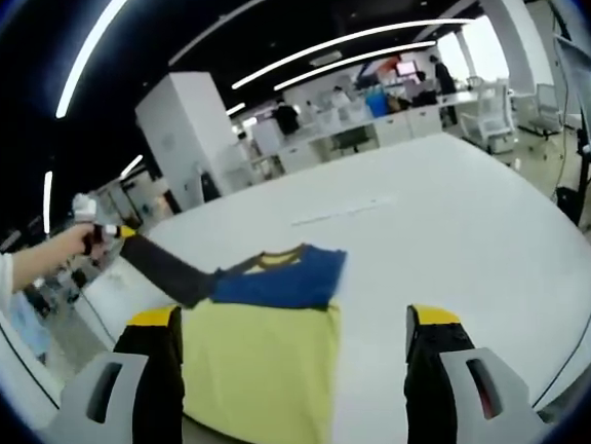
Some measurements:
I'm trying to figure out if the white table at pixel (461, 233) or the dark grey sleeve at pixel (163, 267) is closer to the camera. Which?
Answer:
white table
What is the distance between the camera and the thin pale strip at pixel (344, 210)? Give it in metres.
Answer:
0.625
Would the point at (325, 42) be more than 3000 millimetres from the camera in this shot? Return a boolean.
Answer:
True
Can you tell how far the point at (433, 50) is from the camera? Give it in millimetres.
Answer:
5089
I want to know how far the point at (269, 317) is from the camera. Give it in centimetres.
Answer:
37.5
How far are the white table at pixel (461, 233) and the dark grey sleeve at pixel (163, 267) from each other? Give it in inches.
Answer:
27.3
